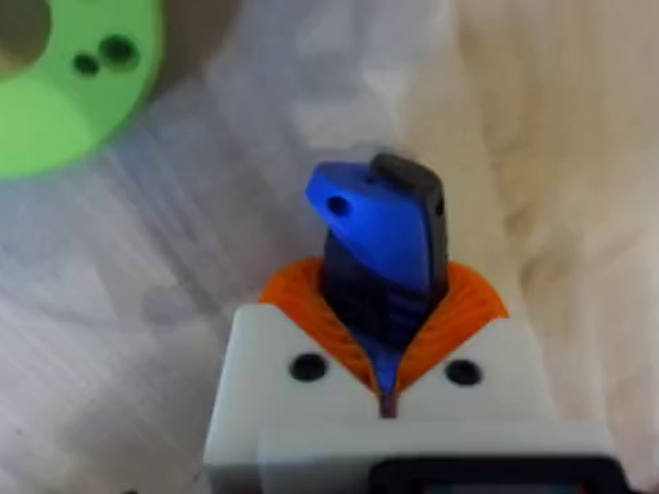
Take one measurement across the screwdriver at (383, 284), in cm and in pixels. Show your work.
True size ~ 4.2 cm
Edges: (323, 293), (447, 276)
Size in pixels = sqrt((447 - 323)**2 + (293 - 276)**2) = 125 px
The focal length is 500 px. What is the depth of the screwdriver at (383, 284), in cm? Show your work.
Depth = focal length * true size / size in pixels = 500 * 4.2 / 125 = 16.8 cm
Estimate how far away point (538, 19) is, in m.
0.20
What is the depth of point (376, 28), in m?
0.18
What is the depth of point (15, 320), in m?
0.16
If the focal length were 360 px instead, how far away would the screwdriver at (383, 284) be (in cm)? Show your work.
Depth = focal length * true size / size in pixels = 360 * 4.2 / 125 = 12.1 cm
